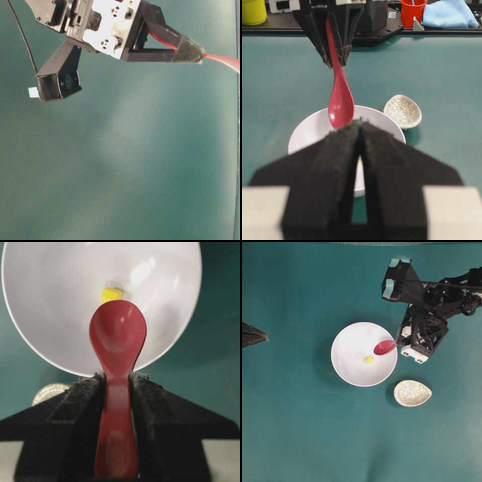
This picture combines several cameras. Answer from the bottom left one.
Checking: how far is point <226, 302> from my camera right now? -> 11 inches
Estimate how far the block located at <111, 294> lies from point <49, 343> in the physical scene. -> 3 inches
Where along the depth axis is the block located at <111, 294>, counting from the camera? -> 11 inches
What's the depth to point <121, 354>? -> 7 inches
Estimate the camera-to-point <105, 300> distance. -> 11 inches
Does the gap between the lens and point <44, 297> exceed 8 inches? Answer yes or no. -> yes
